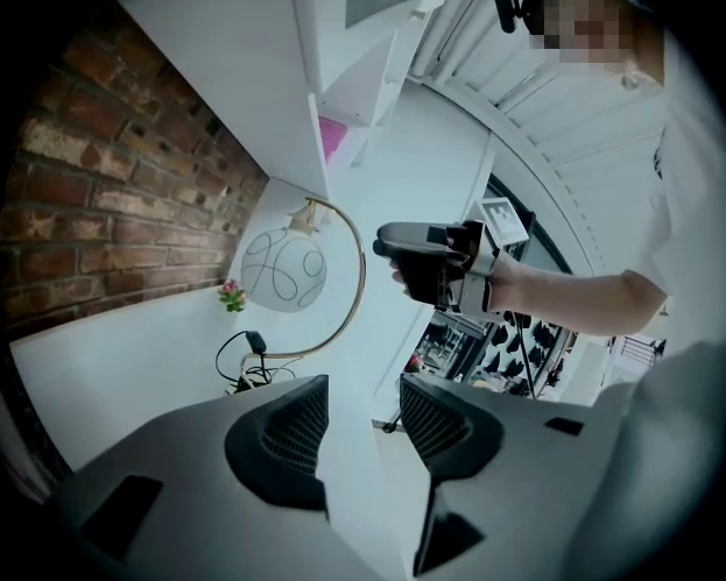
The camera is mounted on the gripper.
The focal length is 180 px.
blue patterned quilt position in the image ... No blue patterned quilt in this image.
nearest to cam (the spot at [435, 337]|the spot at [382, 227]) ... The spot at [382, 227].
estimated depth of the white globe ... 0.206 meters.
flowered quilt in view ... No.
